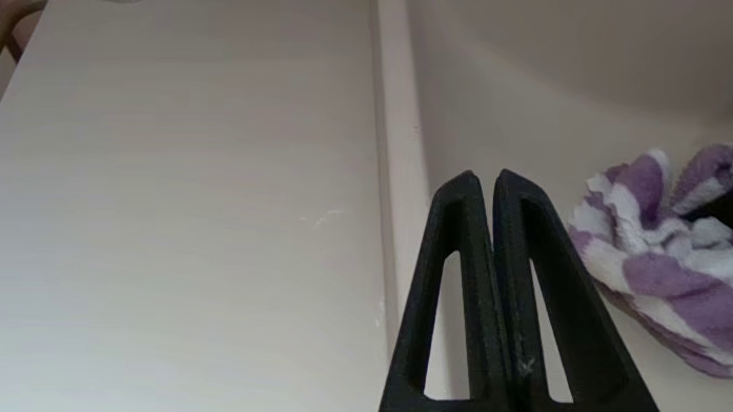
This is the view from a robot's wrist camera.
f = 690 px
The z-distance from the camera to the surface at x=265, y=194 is fifteen inches.
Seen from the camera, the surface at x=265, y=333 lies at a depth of thirteen inches.
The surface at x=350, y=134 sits sixteen inches from the camera.
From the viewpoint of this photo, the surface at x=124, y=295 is fourteen inches away.
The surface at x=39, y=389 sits thirteen inches from the camera.
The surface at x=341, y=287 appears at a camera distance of thirteen inches.
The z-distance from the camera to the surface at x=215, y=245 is fourteen inches.
